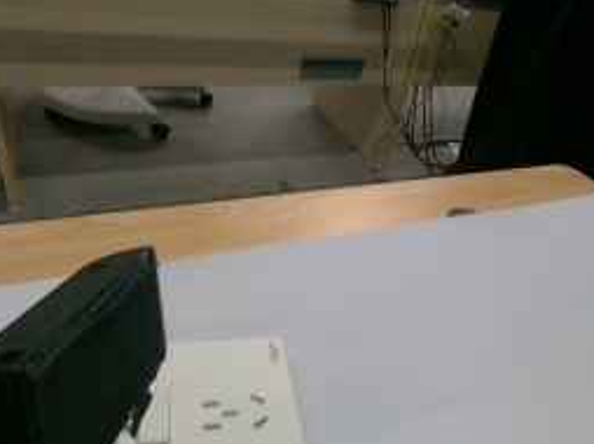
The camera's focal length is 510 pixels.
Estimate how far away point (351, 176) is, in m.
1.812
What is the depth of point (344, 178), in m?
1.792
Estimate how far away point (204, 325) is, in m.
0.327
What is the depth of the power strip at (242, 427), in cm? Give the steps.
Real span ≈ 7.7 cm
Edge pixels: (139, 427), (300, 427)
Apparent span = 300 - 139 = 161 px
Depth = focal length × real span / apparent span = 510 × 7.7 / 161 = 24.4 cm
